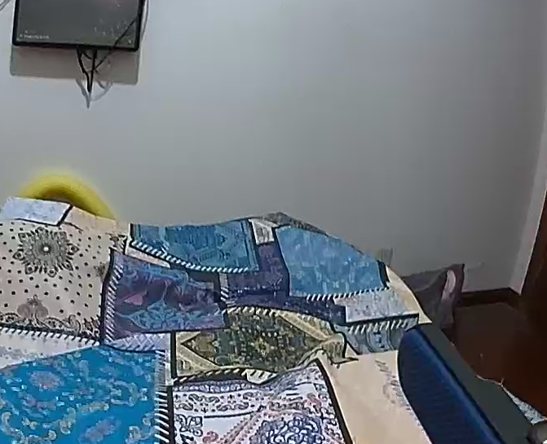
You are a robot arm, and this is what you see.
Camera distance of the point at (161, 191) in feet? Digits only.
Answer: 5.5
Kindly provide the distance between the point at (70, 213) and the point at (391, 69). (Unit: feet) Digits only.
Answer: 4.4
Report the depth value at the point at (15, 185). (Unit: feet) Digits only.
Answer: 4.9
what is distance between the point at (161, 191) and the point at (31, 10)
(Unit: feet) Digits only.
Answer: 2.4
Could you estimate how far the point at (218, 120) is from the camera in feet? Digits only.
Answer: 5.4
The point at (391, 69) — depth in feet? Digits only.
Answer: 5.9
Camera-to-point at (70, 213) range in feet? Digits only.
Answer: 3.1
